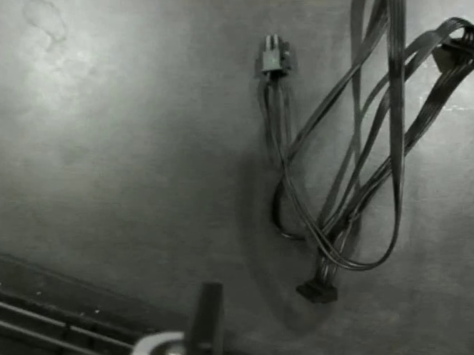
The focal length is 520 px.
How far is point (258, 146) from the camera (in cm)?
31.8
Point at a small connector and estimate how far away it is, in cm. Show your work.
Location: (274, 64)
Opposite edges: (275, 34), (275, 75)
Size in pixels = 75 - 34 = 41 px
Physical size: about 2.3 cm
Distance from the camera = focal length * physical size / size in pixels = 520 * 2.3 / 41 = 29.2 cm
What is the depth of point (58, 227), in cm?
33.1
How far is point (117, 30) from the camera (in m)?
0.307
